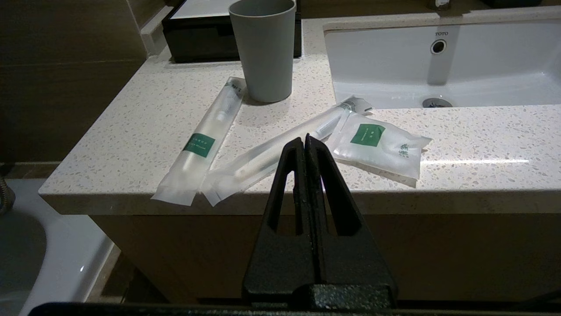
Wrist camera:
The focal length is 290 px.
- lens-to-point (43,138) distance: 656 mm
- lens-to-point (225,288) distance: 470 mm
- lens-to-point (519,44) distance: 566 mm
